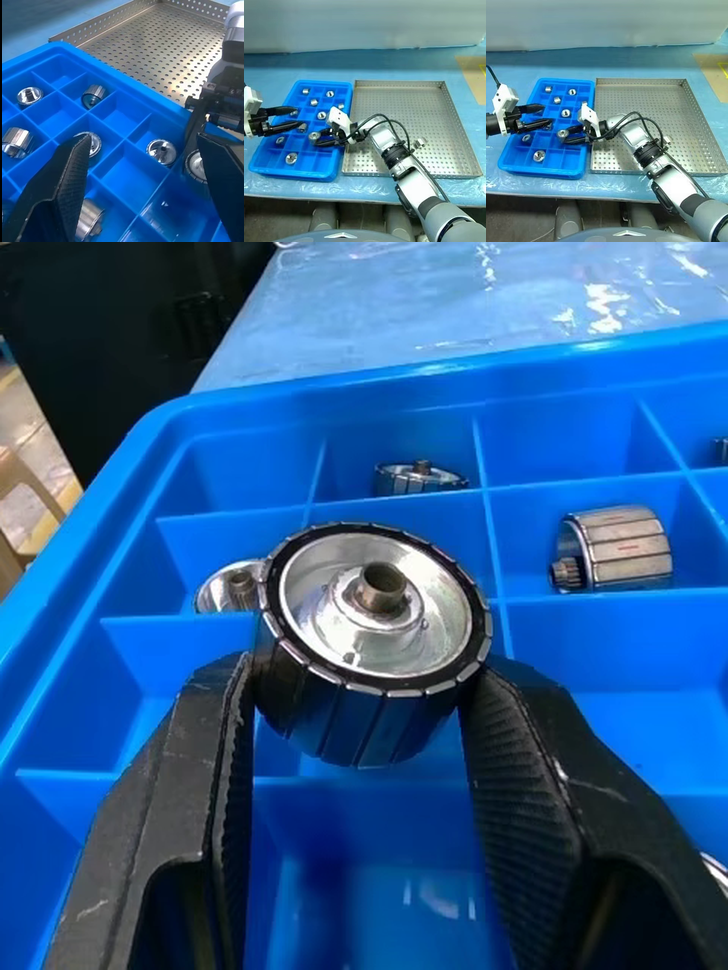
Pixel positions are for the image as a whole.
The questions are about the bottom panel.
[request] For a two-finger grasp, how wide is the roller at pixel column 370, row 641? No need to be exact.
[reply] Roughly 3 cm
